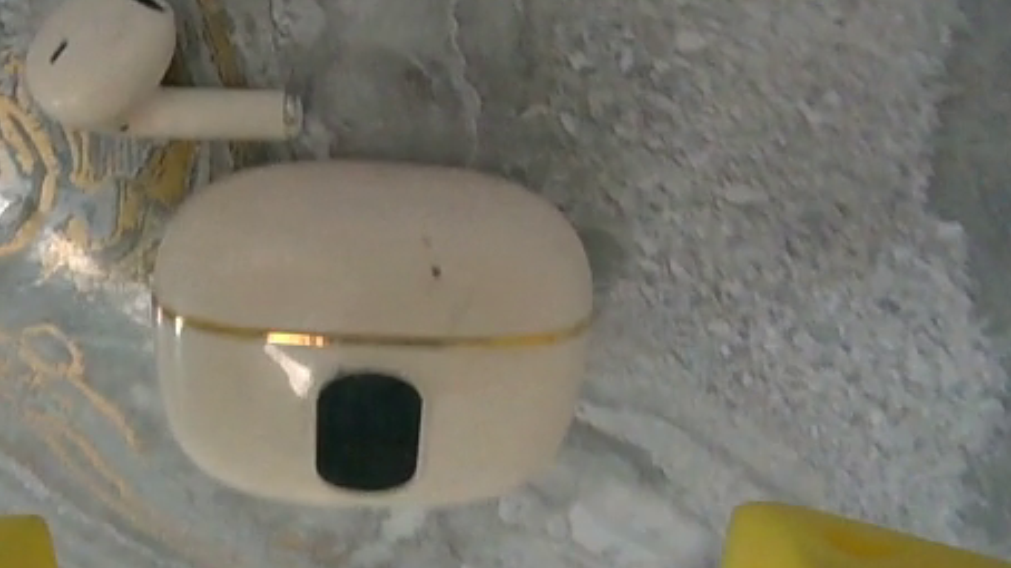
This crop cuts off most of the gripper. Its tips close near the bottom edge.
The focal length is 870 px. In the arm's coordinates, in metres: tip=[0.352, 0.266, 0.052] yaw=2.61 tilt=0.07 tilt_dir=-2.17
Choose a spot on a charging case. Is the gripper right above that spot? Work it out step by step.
Charging case: at (373, 333)
Where the gripper would land: (389, 475)
Offset right in the picture: about -0.001 m
Offset up in the picture: about 0.020 m
Picture right, in the arm's axes = (cos(yaw), sin(yaw)) = (cos(2.61), sin(2.61)) = (-0.862, 0.507)
Picture up, in the arm's axes = (-sin(yaw), cos(yaw)) = (-0.507, -0.862)
Move = offset right * picture right + offset up * picture up = -0.001 * (-0.862, 0.507) + 0.020 * (-0.507, -0.862) = (-0.009, -0.018) m
Goal = tip + move = (0.352, 0.266) + (-0.009, -0.018) = (0.343, 0.248) m
Distance to move = sqrt((-0.009)^2 + (-0.018)^2) = 0.02012 m
Lined up (within 0.02 m)? 0.02012 >= 0.02, so no
